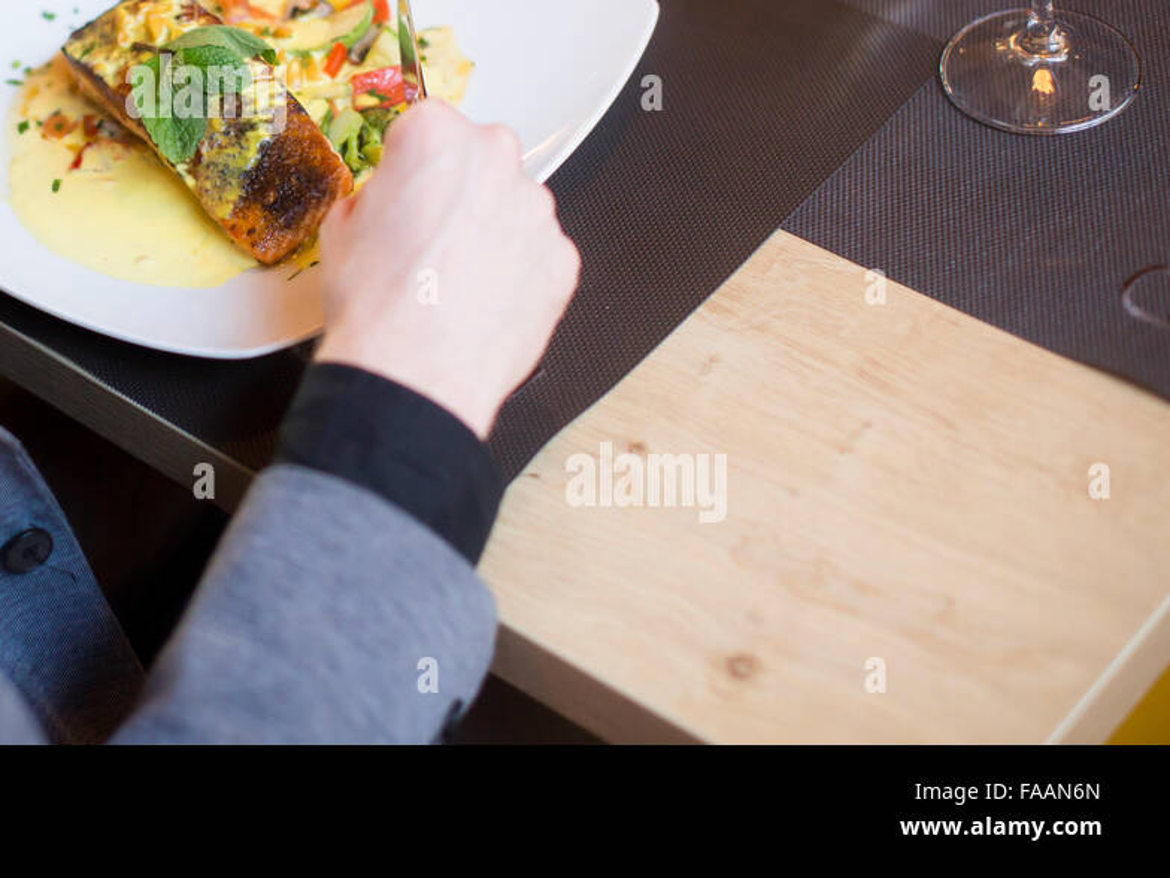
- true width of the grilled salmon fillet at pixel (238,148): 5 centimetres
